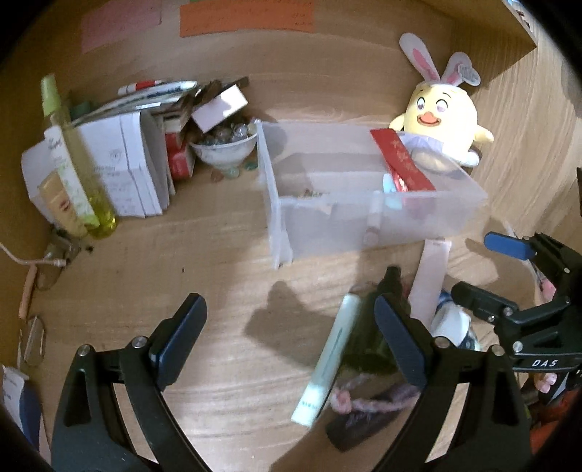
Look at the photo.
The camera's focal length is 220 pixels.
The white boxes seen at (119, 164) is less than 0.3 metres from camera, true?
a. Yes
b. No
a
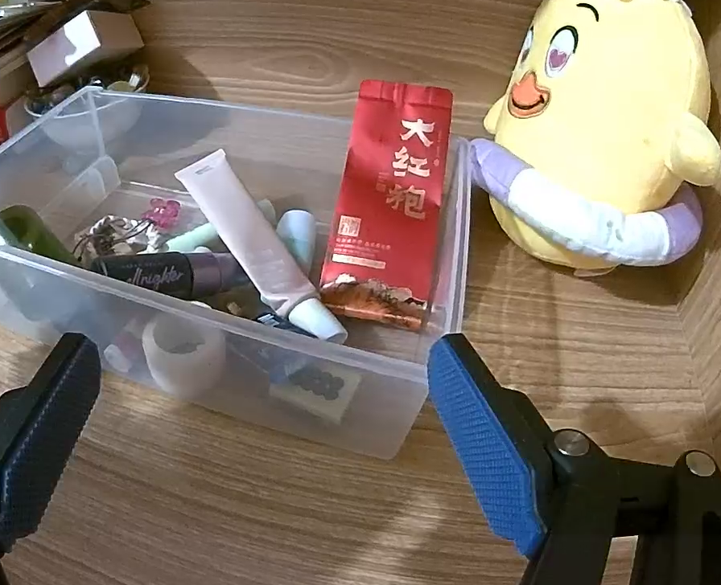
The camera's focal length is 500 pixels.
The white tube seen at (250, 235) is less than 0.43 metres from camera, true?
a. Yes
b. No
a
